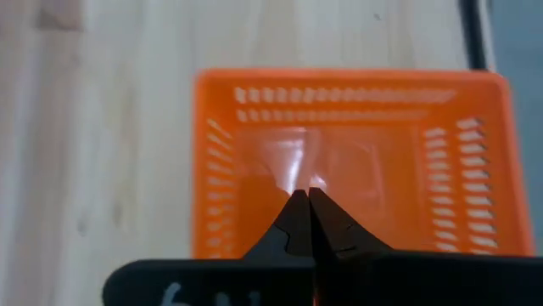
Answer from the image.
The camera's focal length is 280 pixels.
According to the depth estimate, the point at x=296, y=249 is 6.1 cm from the camera.
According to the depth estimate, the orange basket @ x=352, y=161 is 19.1 cm from the camera.
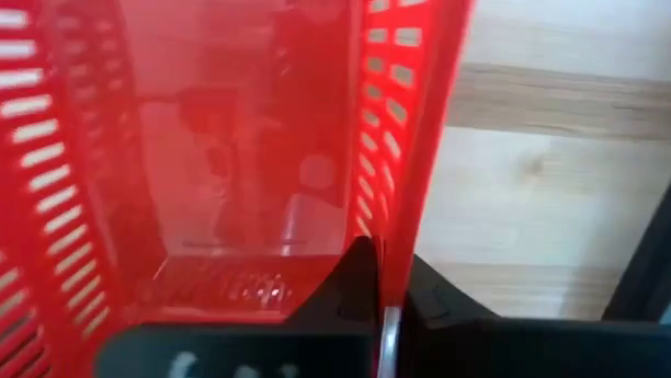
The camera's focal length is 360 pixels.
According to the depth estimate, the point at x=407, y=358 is 7.4 cm from the camera.
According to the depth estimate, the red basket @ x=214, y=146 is 12.6 cm from the camera.
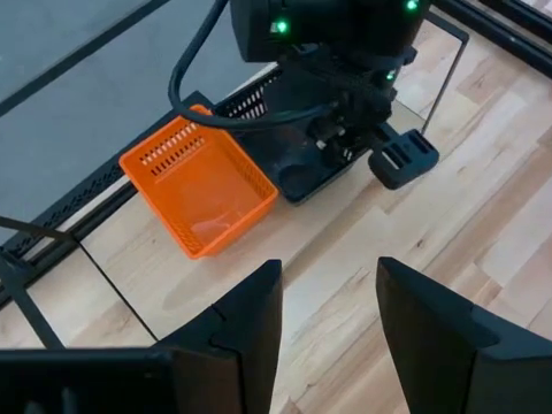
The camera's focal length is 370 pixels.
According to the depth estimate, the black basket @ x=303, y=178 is 47.9 cm from the camera.
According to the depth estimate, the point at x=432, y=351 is 7.0 cm from the camera.
